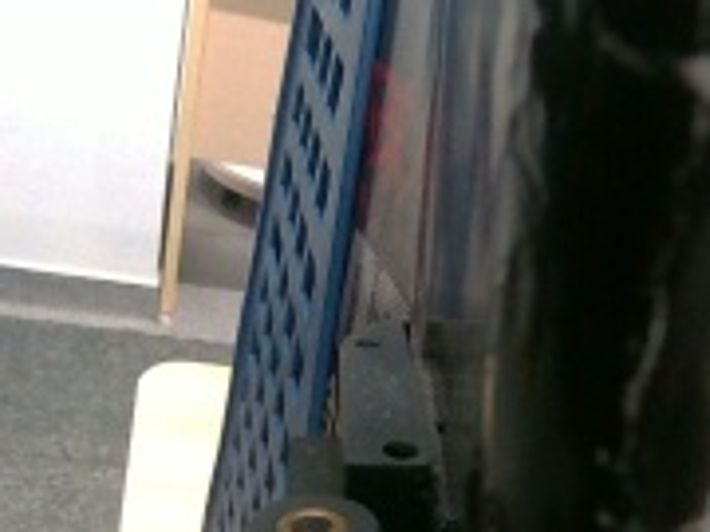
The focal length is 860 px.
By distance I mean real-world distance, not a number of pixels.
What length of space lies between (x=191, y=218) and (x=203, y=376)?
4.992ft

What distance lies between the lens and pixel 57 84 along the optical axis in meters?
1.448

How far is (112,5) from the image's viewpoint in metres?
1.404

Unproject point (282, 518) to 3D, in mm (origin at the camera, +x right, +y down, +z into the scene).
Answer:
(-6, 22, 73)

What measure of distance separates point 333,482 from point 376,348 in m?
0.030

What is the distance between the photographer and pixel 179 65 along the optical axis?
146.4cm

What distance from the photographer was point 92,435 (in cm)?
132.6

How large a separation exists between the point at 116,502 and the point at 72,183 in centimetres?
60.6

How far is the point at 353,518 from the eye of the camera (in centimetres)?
7.3

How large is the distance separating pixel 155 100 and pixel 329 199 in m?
1.376

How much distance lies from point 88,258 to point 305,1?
146.2 centimetres

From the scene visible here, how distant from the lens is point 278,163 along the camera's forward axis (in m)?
0.243

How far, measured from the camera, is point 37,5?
138.4 cm

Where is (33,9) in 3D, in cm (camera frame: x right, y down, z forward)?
(-50.9, -40.3, 138.8)

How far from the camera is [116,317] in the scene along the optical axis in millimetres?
1641

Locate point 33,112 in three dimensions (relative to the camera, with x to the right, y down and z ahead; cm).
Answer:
(-54.2, -25.6, 146.3)

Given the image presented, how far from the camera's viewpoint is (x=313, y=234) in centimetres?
18.7
